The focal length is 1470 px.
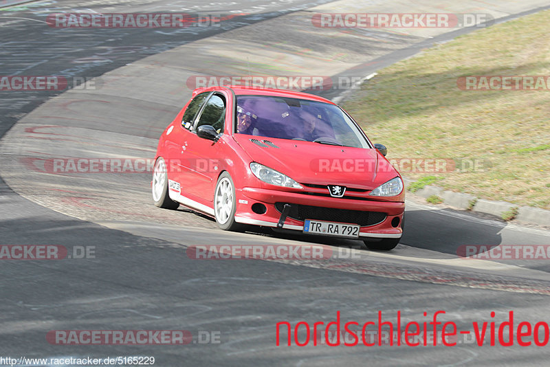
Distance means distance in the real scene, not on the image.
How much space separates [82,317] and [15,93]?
3212 centimetres

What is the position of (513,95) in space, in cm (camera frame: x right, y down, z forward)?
(624, -229, 3828)

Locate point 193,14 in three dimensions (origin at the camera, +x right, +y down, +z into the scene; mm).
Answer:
(-4142, -8617, 74500)

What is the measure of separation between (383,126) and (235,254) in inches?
843

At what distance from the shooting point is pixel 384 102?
130 feet

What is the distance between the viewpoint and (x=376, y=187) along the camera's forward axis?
15.7 meters

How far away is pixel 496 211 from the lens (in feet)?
70.5

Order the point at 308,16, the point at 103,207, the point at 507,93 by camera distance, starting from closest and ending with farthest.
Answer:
the point at 103,207, the point at 507,93, the point at 308,16

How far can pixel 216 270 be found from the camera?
11.7 metres

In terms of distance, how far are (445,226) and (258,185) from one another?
546cm

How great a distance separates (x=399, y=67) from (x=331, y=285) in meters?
39.2

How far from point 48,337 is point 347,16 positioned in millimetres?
64758

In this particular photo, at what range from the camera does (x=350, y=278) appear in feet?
38.3

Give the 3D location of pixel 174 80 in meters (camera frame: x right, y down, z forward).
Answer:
(-3.17, -3.25, 46.09)

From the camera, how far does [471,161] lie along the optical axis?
2656cm

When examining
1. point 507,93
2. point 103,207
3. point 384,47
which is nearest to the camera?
point 103,207

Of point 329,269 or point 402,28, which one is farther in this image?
point 402,28

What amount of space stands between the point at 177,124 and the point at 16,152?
6.96m

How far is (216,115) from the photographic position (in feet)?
59.4

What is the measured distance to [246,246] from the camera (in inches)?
539

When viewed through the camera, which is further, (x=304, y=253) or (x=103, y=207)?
(x=103, y=207)

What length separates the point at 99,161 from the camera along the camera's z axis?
26484 millimetres

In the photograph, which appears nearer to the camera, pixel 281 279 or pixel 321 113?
pixel 281 279
